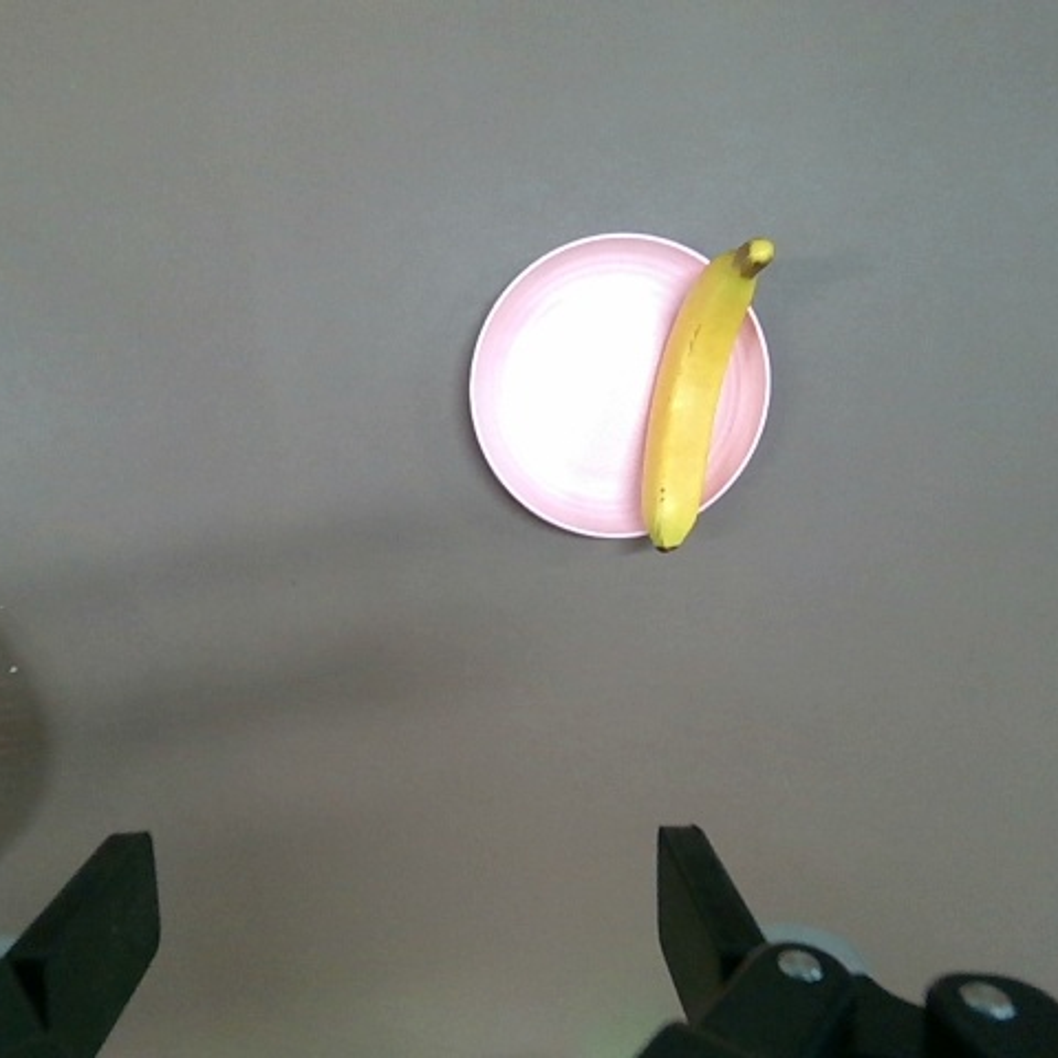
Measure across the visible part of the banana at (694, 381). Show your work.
Physical size ≈ 17.7 cm
Endpoints: (650, 535), (733, 252)
Apparent size = sqrt((733 - 650)^2 + (535 - 252)^2) = 295 px
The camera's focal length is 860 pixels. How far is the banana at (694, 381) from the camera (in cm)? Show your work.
Depth = focal length * physical size / apparent size = 860 * 17.7 / 295 = 51.6 cm
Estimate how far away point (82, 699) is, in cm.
61.4
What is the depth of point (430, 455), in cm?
58.5
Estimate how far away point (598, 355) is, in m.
0.568
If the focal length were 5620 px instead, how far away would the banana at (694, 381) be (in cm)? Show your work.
Depth = focal length * physical size / apparent size = 5620 * 17.7 / 295 = 337.2 cm
